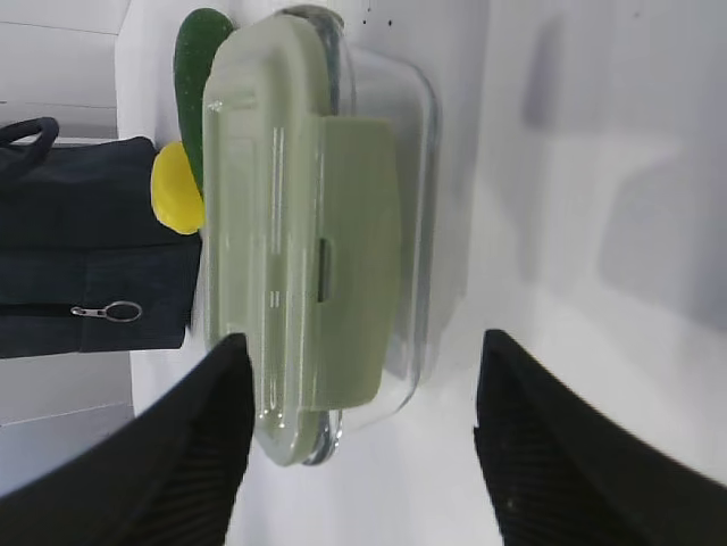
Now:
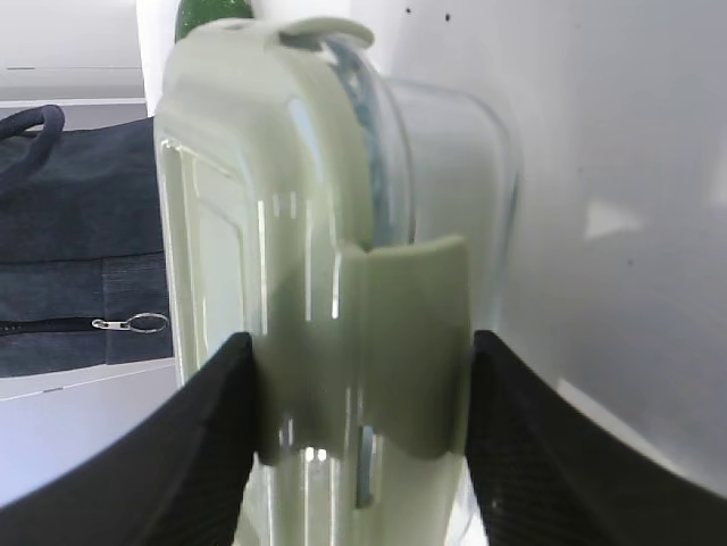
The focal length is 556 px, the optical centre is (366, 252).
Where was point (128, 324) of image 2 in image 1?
[105, 312]
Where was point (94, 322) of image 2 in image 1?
[73, 309]
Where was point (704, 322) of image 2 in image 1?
[522, 175]
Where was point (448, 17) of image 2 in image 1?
[390, 22]
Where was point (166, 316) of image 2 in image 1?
[141, 306]
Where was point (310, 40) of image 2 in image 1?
[301, 15]
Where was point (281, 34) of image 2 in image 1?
[284, 11]
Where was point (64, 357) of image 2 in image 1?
[42, 341]
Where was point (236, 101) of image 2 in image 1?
[253, 51]
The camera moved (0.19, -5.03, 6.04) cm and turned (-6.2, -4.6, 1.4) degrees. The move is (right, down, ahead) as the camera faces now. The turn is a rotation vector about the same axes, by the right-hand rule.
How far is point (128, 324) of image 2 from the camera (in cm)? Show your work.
Same point in image 1: (105, 312)
Lens distortion: small
With the camera's turn undone = (105, 312) rotated by (6.2, 4.6, -1.4) degrees = (160, 256)
Shift in y = 256 - 324 = -68 px
Pixels from centre = 256 - 252 = 4 px
Depth = (focal length · move down - pixels from centre · move ahead) / shift = (556 · (-5.03) - 4 · 6.04) / (-68) = (-2796.68 - 24.16) / (-68) = -2820.84 / (-68) = 41.5 cm
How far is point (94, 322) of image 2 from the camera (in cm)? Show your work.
Same point in image 1: (73, 309)
Lens distortion: small
With the camera's turn undone = (73, 309) rotated by (6.2, 4.6, -1.4) degrees = (130, 254)
Shift in y = 254 - 322 = -68 px
Pixels from centre = 254 - 252 = 2 px
Depth = (focal length · move down - pixels from centre · move ahead) / shift = (556 · (-5.03) - 2 · 6.04) / (-68) = (-2796.68 - 12.08) / (-68) = -2808.76 / (-68) = 41.3 cm
